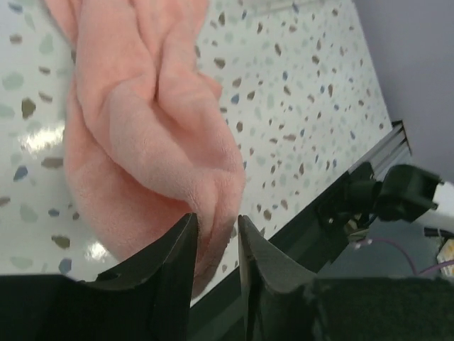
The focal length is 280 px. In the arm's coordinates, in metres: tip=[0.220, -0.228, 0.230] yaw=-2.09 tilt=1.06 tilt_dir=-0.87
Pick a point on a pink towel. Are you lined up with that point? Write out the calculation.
Pink towel: at (145, 74)
Spot straight below the gripper: (216, 218)
Error right in the picture ≈ 0.001 m
Error up in the picture ≈ 0.149 m
Picture right, in the arm's axes = (cos(yaw), sin(yaw)) = (cos(-2.09), sin(-2.09)) = (-0.496, -0.868)
Picture up, in the arm's axes = (-sin(yaw), cos(yaw)) = (0.868, -0.496)
Move = error right * picture right + error up * picture up = 0.001 * (-0.496, -0.868) + 0.149 * (0.868, -0.496) = (0.129, -0.075) m
Goal = tip + move = (0.220, -0.228) + (0.129, -0.075) = (0.349, -0.303) m
Distance to move = sqrt(0.129^2 + (-0.075)^2) = 0.149 m
Lined up (within 0.02 m)? 0.149 >= 0.02, so no
